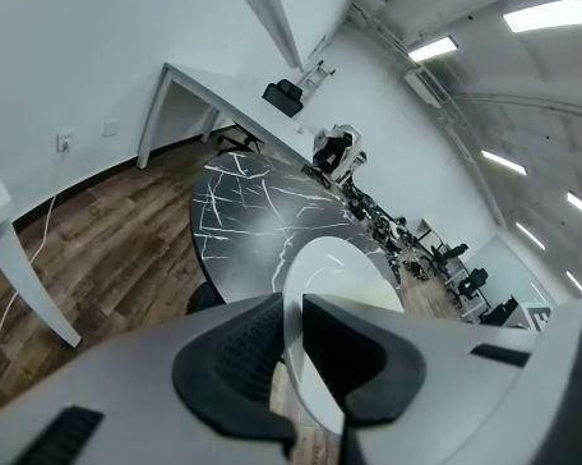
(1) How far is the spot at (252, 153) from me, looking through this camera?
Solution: 64.9 cm.
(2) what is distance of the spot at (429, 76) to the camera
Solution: 241.0 cm.
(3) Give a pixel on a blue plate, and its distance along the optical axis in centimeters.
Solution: This image doesn't seem to have a blue plate in it.
